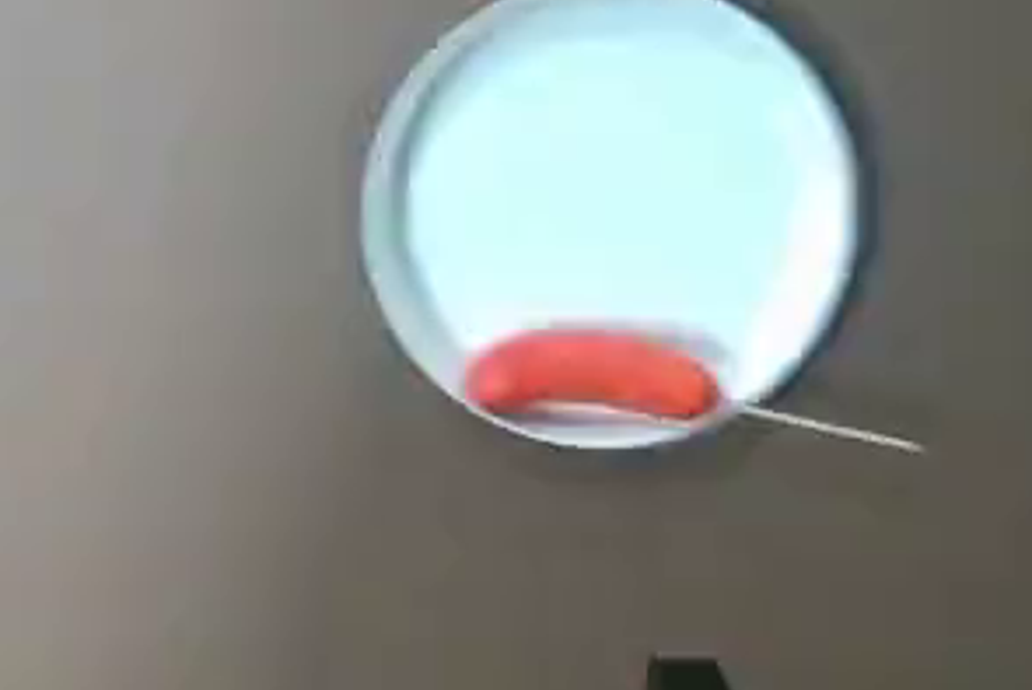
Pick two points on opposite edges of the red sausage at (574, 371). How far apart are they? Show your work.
Real span ~ 9.2 cm
Edge pixels: (470, 367), (711, 377)
Span in pixels = sqrt((711 - 470)**2 + (377 - 367)**2) = 241 px
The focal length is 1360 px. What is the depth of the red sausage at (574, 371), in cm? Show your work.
Distance from the camera = focal length * real span / span in pixels = 1360 * 9.2 / 241 = 51.9 cm
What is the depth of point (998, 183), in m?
0.522
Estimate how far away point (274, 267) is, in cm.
54.9
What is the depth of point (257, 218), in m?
0.546
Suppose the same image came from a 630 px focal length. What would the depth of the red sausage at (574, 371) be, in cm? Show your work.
Distance from the camera = focal length * real span / span in pixels = 630 * 9.2 / 241 = 24.0 cm
